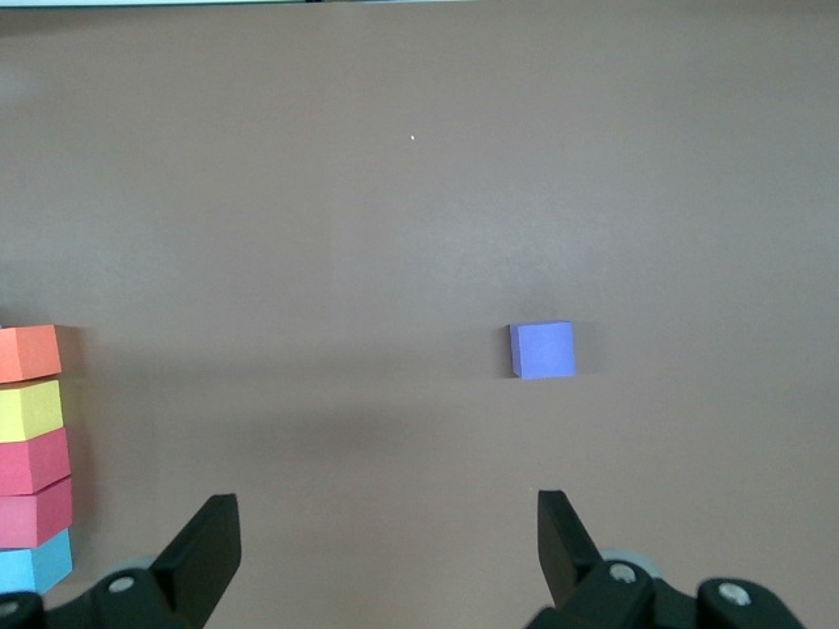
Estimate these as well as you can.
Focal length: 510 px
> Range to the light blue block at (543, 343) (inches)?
22.1
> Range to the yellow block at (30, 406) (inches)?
22.7
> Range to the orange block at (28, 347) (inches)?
22.7
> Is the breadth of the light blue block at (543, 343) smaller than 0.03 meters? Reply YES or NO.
NO
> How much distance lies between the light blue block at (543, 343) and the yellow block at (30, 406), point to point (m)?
0.589
